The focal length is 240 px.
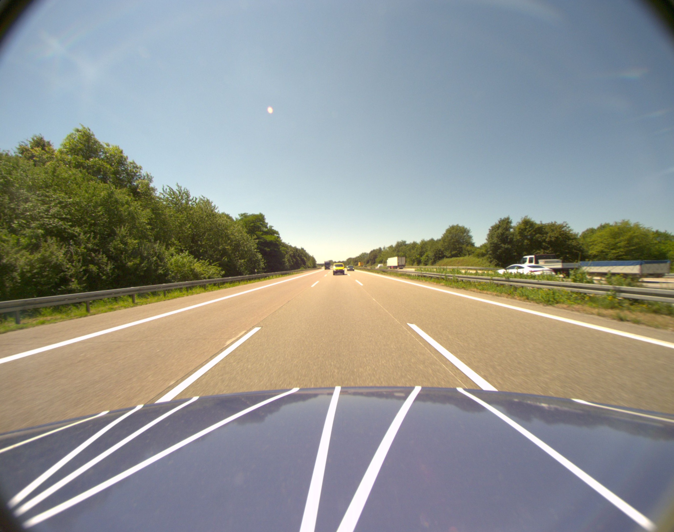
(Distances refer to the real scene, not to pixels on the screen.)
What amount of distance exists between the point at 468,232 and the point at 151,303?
265ft

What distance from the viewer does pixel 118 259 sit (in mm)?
16270

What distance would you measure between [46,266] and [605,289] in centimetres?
2432

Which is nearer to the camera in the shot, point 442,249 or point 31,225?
point 31,225

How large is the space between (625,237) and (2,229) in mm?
75762

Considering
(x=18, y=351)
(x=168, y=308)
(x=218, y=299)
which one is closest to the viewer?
(x=18, y=351)

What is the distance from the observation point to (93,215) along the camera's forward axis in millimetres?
17350

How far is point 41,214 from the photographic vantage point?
1304cm

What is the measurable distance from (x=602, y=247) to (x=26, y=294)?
75.7 m

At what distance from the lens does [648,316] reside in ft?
20.3

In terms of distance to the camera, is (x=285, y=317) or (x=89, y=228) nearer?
(x=285, y=317)

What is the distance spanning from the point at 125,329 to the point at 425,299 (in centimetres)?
1077

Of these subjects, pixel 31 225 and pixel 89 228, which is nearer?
pixel 31 225

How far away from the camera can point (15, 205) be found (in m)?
12.9

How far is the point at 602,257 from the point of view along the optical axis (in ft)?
154

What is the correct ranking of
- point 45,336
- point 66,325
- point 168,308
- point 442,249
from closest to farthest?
1. point 45,336
2. point 66,325
3. point 168,308
4. point 442,249

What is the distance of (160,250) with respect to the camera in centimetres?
1968

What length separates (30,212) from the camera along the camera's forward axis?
12.8 metres

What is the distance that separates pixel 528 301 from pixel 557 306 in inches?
37.2

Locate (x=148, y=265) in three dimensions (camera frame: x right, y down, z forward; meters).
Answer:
(-13.81, -0.25, 17.23)

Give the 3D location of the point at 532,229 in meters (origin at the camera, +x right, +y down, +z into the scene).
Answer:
(42.61, -8.55, 51.81)

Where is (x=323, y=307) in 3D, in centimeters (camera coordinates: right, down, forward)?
(-60, 153, 931)

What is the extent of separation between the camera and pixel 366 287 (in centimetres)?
1698
